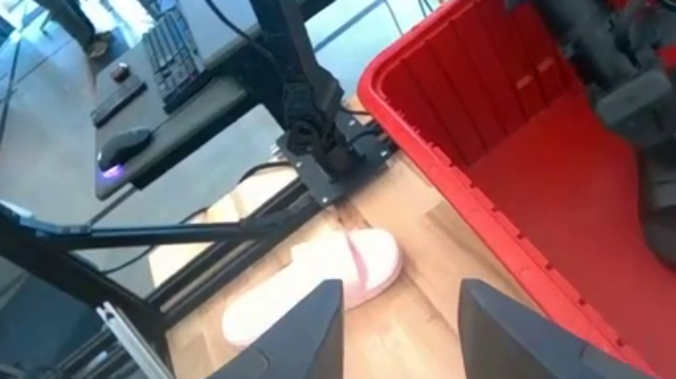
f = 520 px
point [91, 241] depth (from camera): 636 mm
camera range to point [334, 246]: 625 mm
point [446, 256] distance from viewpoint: 601 mm
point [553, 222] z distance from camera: 550 mm
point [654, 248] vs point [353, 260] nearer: point [654, 248]
